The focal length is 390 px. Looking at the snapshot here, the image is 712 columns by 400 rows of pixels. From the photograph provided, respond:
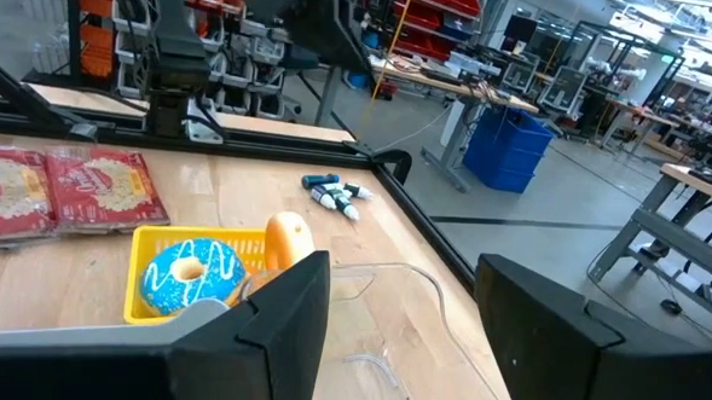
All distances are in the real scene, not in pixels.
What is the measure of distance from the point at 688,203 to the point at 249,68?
2.745 meters

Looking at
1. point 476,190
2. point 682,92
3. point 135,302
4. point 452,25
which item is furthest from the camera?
point 682,92

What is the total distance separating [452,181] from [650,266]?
1.408m

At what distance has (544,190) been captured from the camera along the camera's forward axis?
11.908 ft

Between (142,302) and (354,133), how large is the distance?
294.5 cm

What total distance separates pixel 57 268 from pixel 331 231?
0.303m

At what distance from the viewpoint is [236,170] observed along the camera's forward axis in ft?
1.975

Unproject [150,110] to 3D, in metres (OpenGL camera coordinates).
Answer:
(-0.297, 0.129, -0.566)

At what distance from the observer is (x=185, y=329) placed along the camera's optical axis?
281 mm

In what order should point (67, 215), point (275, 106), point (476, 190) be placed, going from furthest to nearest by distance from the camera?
point (476, 190), point (275, 106), point (67, 215)

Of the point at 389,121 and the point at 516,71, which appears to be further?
the point at 516,71

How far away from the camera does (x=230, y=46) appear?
206.8cm

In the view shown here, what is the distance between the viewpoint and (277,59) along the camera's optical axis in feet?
6.869

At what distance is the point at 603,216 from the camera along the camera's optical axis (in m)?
3.488

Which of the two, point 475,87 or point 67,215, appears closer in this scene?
point 67,215

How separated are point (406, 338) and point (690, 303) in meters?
3.014

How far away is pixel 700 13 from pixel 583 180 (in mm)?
2592

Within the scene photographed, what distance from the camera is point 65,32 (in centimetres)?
215.4

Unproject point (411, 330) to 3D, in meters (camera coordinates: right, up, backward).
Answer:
(0.061, -0.143, -0.425)

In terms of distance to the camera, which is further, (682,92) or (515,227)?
(682,92)

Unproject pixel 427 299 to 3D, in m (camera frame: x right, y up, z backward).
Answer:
(0.088, -0.122, -0.480)

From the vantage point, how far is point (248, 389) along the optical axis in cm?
5.2

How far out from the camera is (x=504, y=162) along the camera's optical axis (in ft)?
10.101
